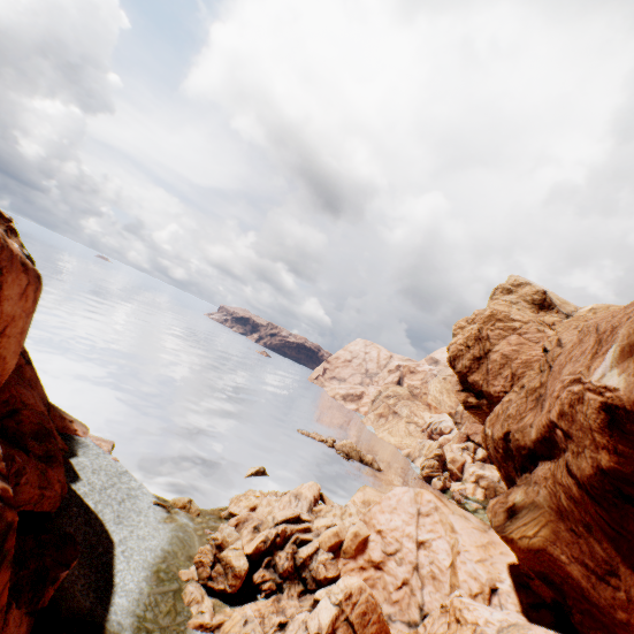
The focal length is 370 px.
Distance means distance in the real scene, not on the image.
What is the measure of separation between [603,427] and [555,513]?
15.8ft

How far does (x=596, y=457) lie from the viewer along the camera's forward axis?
12681 millimetres

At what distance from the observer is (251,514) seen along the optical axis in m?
28.5

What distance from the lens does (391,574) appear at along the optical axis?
23.0 m

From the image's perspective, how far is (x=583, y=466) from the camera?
1318 cm

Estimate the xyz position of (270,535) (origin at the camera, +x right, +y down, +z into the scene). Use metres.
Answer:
(-3.11, 14.81, 24.73)

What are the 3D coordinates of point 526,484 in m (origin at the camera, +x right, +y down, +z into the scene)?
(9.64, 7.76, 16.90)

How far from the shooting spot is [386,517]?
24.8m

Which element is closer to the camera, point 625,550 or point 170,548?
point 625,550

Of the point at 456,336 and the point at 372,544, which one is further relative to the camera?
the point at 456,336

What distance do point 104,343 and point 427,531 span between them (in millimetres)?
64176

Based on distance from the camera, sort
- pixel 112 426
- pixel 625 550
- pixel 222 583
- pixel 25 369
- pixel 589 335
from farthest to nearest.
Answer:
pixel 112 426, pixel 25 369, pixel 222 583, pixel 589 335, pixel 625 550

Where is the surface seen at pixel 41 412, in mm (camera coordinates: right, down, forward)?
(-17984, 6284, 23992)

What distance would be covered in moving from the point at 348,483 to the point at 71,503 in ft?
131

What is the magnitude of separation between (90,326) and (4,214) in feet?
165

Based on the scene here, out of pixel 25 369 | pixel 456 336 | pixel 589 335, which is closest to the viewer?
pixel 589 335

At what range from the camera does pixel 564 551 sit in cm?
1434

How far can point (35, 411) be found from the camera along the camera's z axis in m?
23.5

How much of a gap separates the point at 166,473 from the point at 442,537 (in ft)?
80.7

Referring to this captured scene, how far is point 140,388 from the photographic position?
53.1m

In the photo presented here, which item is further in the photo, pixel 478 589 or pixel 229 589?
pixel 229 589

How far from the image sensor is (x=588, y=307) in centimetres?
5477

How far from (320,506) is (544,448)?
19.4 m
